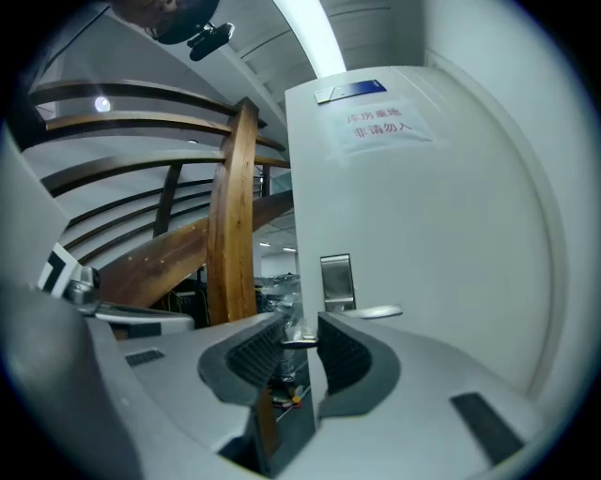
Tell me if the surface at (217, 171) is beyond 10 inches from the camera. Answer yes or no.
Yes
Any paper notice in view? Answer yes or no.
Yes
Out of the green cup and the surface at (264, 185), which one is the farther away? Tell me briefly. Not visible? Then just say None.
None
